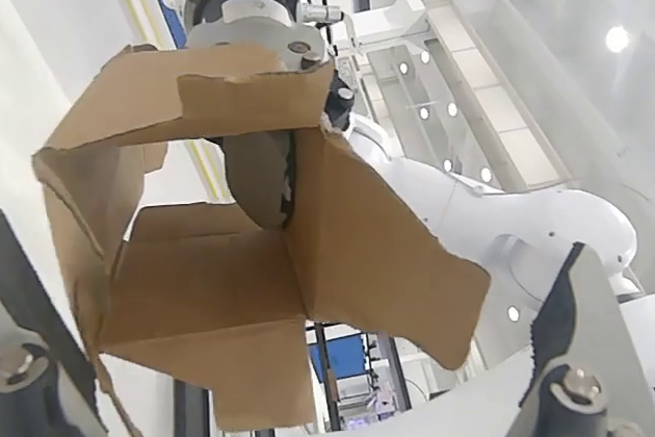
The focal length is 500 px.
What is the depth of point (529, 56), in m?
5.567
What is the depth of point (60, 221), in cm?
14.6
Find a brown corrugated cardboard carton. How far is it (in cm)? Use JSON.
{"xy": [210, 296], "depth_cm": 18.6}
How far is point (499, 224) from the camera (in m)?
0.549
